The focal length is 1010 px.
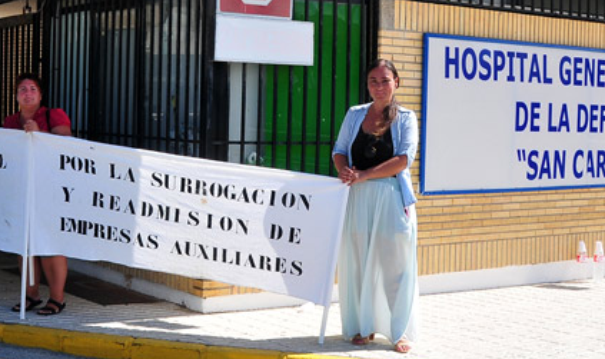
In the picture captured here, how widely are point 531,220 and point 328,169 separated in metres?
2.46

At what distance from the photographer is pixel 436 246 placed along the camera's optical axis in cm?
933

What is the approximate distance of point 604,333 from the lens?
25.3 ft

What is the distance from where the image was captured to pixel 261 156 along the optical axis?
8.30 metres

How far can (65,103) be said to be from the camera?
33.1ft

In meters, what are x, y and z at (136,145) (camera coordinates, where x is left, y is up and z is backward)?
(1.47, 0.30, -8.86)

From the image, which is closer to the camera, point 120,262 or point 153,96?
point 120,262

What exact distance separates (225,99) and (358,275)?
1.92 m

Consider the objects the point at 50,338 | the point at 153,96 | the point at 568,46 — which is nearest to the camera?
the point at 50,338

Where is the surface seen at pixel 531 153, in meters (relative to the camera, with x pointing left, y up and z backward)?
(-2.23, 0.25, -9.97)

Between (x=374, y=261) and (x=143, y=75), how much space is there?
9.91 feet

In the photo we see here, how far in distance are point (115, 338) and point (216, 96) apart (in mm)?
2177

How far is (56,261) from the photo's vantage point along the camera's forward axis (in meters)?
7.42

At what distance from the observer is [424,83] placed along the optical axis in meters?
9.14

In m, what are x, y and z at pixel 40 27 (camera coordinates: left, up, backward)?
(2.77, 1.60, -10.49)

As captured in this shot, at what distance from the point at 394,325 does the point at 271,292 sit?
1.15 m

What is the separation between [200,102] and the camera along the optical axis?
795cm

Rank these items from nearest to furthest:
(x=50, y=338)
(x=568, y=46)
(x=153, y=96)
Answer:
1. (x=50, y=338)
2. (x=153, y=96)
3. (x=568, y=46)

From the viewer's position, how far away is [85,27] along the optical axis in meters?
9.61

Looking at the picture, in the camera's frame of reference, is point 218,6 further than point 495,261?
No

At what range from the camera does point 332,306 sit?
335 inches

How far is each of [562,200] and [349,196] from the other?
13.6ft

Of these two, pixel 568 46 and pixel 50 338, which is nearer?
pixel 50 338
